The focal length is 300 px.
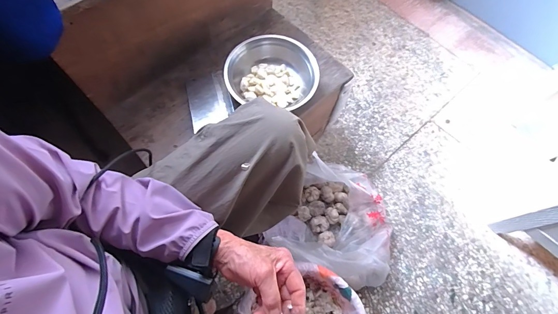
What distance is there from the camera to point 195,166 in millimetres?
425

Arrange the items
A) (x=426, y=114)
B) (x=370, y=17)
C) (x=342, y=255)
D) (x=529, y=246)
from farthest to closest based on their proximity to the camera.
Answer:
(x=370, y=17) > (x=426, y=114) > (x=529, y=246) > (x=342, y=255)

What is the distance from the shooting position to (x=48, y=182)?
12.10 inches

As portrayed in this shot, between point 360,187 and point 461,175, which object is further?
point 461,175

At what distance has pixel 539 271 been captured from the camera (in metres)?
0.830

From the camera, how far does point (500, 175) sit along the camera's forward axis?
36.84 inches

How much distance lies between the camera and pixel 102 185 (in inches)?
14.62

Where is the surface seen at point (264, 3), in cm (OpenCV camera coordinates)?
(-3.7, -39.6, 77.9)

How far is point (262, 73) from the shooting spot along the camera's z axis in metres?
0.691

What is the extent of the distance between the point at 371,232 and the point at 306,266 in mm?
265

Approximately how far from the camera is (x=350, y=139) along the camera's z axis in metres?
0.966

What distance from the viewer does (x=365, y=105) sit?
102.1 cm

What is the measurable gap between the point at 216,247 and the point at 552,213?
0.759m

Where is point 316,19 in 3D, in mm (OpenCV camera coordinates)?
(144, -524, 1153)

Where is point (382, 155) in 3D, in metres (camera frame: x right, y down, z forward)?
(0.326, -0.004, 0.947)

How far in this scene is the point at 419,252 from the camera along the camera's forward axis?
0.836m

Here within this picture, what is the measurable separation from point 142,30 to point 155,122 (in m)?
0.186

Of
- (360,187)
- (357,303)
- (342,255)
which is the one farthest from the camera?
(360,187)

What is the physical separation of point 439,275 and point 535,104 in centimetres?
70.0

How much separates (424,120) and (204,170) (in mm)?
839

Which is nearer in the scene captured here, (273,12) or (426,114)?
(273,12)

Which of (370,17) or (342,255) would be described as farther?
(370,17)

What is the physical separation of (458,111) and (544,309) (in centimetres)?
61.0
